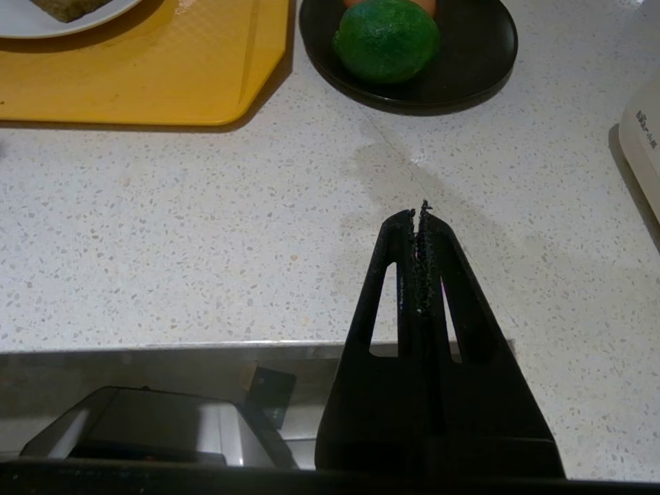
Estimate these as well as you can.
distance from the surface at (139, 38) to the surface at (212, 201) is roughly 0.186 metres
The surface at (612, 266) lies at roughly 0.304 metres from the camera.
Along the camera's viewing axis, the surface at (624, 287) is 0.297 metres out.
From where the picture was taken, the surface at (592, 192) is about 0.331 metres away.
